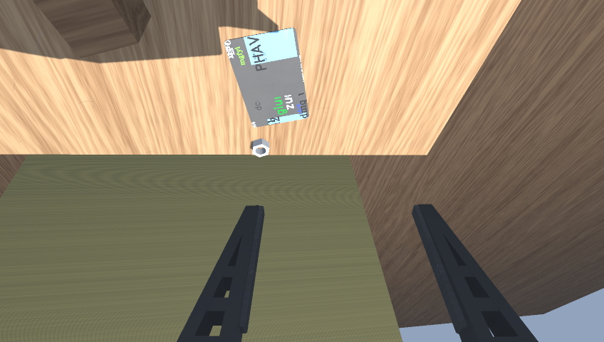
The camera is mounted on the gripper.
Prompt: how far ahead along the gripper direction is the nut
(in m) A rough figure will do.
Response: Looks like 0.18 metres.

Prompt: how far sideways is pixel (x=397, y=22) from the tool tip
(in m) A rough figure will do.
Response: About 0.06 metres right.

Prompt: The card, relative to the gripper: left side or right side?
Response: Confirmed: left.

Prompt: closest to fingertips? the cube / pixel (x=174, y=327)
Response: The cube.

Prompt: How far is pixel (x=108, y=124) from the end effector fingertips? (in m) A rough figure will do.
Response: I estimate 0.25 metres.

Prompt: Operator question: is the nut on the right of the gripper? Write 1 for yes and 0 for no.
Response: 0

